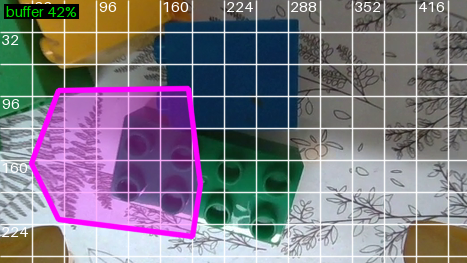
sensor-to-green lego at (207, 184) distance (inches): 4.7
